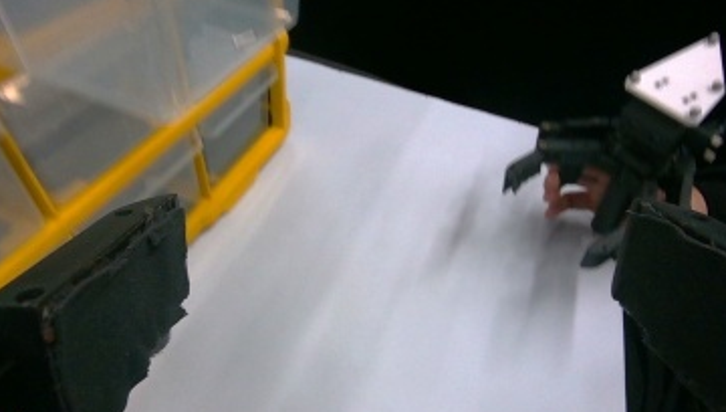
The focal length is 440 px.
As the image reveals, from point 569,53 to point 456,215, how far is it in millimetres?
915

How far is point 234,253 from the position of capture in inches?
15.21

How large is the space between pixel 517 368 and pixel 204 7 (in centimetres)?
32.7

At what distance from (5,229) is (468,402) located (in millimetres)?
309

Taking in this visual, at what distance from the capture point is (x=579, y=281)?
410 millimetres

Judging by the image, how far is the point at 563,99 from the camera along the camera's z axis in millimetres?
1220

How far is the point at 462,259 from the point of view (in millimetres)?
411

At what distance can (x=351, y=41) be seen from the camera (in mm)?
1366

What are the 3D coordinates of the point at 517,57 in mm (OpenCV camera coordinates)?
(425, -410, 1200)

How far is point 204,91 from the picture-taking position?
18.3 centimetres

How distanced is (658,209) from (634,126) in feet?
1.00

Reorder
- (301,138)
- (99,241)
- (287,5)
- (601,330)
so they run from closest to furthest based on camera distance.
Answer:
(99,241), (287,5), (601,330), (301,138)

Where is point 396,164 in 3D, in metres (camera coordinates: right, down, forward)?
(0.037, -0.046, 0.489)

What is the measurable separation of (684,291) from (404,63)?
4.451 ft

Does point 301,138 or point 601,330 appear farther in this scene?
point 301,138

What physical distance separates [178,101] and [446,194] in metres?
0.34

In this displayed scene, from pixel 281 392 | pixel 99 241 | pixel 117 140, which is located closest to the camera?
pixel 99 241

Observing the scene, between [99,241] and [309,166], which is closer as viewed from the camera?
[99,241]

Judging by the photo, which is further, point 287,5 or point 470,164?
point 470,164

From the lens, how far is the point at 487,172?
0.50m

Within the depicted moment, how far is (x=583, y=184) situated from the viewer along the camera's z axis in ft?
1.37

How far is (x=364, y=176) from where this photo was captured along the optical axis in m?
0.47

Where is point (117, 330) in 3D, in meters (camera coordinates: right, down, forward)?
(-0.039, 0.020, 0.069)
